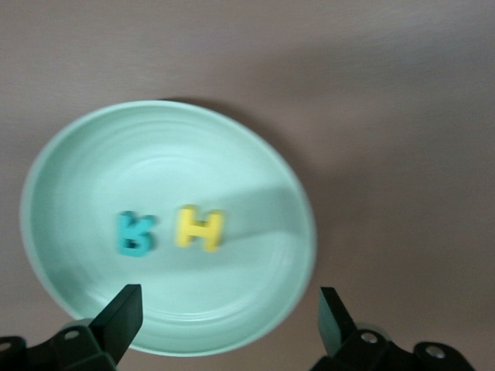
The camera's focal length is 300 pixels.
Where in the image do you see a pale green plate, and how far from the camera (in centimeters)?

column 69, row 162, 20 centimetres

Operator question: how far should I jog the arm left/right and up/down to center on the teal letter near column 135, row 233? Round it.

Left 7 centimetres, up 2 centimetres.

